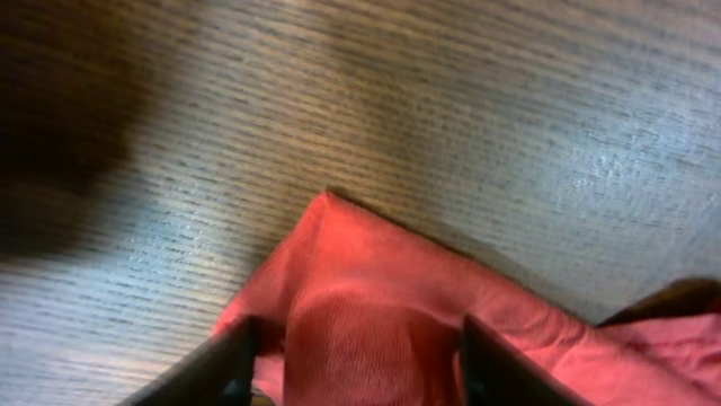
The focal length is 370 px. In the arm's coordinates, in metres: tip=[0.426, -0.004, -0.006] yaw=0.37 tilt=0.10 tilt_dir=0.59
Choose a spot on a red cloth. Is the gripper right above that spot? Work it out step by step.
Red cloth: at (362, 294)
Where the gripper would land: (357, 333)
Offset right in the picture ≈ 0.001 m
Offset up in the picture ≈ 0.014 m
Picture right, in the arm's axes = (cos(yaw), sin(yaw)) = (cos(0.37), sin(0.37)) = (0.932, 0.362)
Picture up, in the arm's axes = (-sin(yaw), cos(yaw)) = (-0.362, 0.932)
Move = offset right · picture right + offset up · picture up = 0.001 · (0.932, 0.362) + 0.014 · (-0.362, 0.932) = (-0.004, 0.013) m
Target = tip + move = (0.426, -0.004) + (-0.004, 0.013) = (0.422, 0.009) m
Distance to move = √((-0.004)² + 0.013²) = 0.014 m
Lined up (within 0.02 m)? 0.014 < 0.02, so yes
